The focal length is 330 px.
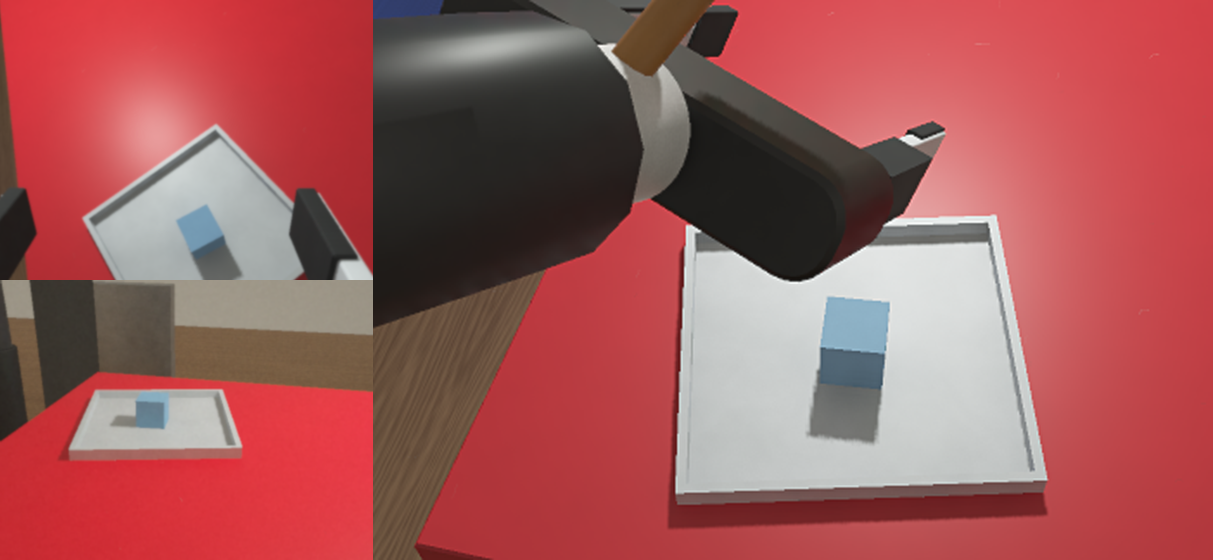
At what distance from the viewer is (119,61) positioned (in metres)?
0.64

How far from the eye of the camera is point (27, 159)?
1.824 ft

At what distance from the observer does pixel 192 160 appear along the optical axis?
1.644ft

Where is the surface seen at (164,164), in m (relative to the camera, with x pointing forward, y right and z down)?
(0.491, -0.034, 0.037)

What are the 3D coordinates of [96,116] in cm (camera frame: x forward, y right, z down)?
(57.9, -15.7, -4.1)

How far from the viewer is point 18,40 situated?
724 millimetres

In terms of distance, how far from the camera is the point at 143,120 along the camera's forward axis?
1.832 ft

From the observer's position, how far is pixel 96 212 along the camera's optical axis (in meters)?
0.47

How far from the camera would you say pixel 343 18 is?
600 mm

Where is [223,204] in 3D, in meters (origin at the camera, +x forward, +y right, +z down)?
(0.459, 0.051, 0.089)

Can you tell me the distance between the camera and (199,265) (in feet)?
1.39

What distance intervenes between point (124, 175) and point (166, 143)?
3.19 inches

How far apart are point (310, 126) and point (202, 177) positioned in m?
0.18

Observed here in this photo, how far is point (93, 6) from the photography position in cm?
73.9
